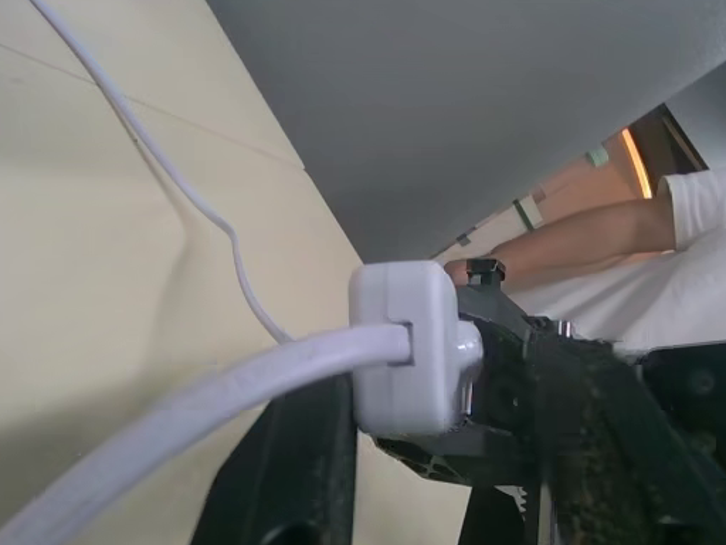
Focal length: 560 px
Q: Guess how far the spot at pixel [424, 396] is from the lens. Answer in a sentence.
A: It's 7.9 cm away.
Q: How much deeper does the spot at pixel [722, 257] sit in the image than the spot at pixel [169, 144]? Tell me briefly.
A: 35.1 cm.
Q: The spot at pixel [85, 510] — depth? Answer in a sentence.
A: It's roughly 6.4 cm from the lens.
